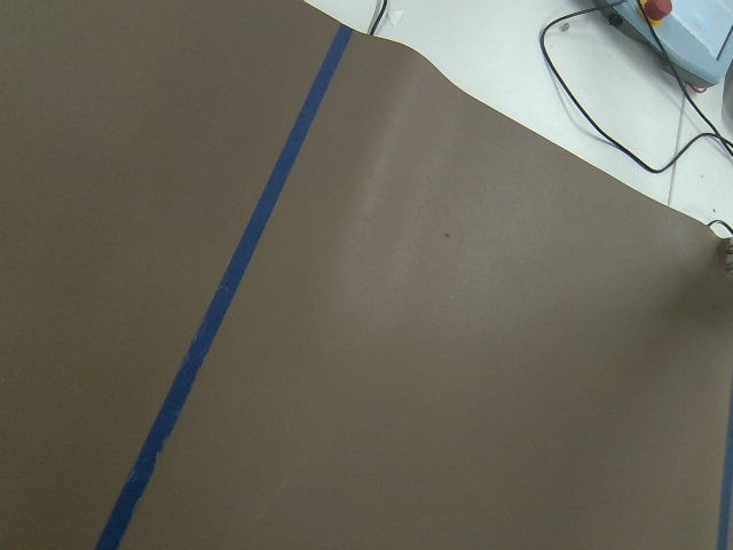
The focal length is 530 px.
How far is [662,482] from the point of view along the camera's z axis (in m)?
0.379

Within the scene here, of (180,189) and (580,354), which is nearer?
(180,189)

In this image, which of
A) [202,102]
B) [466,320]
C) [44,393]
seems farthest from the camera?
[466,320]

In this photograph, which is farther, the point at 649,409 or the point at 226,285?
the point at 649,409

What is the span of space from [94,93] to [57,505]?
22.3cm

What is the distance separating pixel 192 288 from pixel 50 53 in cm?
15.9

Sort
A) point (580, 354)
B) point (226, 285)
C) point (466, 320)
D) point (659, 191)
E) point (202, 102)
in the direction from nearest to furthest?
point (226, 285)
point (202, 102)
point (466, 320)
point (580, 354)
point (659, 191)

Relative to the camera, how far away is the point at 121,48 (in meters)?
0.320

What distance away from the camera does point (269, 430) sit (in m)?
0.297

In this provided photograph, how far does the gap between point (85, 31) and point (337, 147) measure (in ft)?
0.537

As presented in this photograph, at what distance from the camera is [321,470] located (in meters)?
0.301

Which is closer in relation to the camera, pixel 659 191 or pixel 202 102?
pixel 202 102

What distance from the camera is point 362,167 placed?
0.357 meters

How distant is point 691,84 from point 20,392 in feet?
2.486

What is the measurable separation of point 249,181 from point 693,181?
0.554 m

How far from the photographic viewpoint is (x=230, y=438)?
28.9 cm

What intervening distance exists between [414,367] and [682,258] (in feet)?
0.864

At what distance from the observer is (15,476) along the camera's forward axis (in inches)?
9.92

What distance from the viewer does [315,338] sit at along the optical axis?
0.318 metres

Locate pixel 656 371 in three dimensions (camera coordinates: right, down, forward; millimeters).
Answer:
(219, 71, 401)

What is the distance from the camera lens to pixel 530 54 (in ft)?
1.927

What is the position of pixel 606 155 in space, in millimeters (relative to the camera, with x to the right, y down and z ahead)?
(266, -136, 591)

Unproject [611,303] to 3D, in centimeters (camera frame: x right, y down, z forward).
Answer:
(18.4, 1.9, 40.2)
